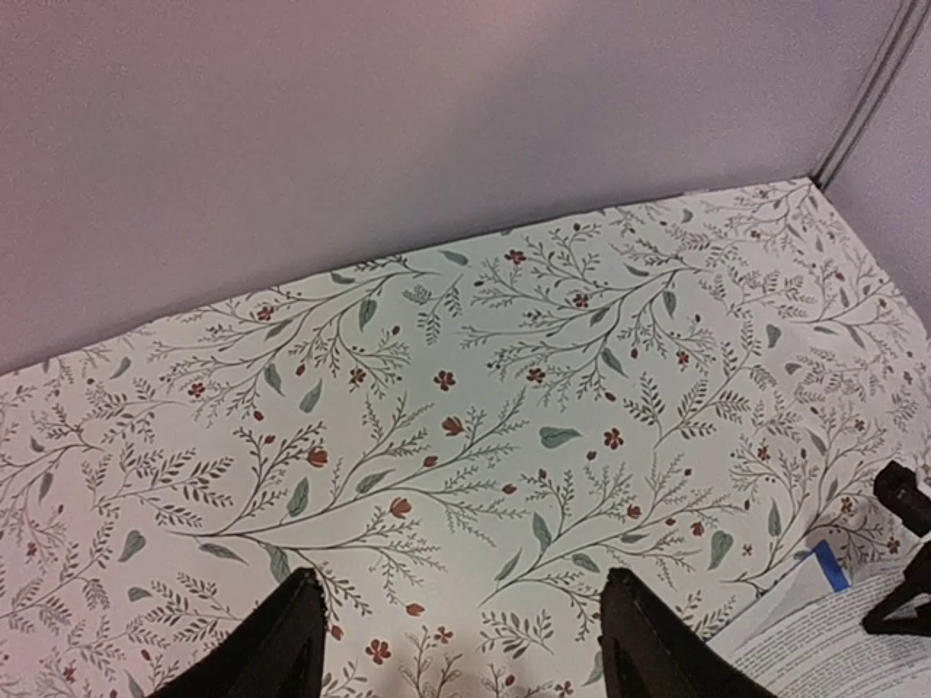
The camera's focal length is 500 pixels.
if the hand moves 20 cm straight ahead, does it still fall short of the printed page seen at (816, 653)
Write 1 for yes and 0 for no. Answer: 0
Which direction along the image's vertical axis must the gripper shift to point at the printed page seen at (816, 653)? Answer: Camera frame says down.
Do I correct left or right to get aligned with the printed page seen at (816, 653)? Answer: That's right.
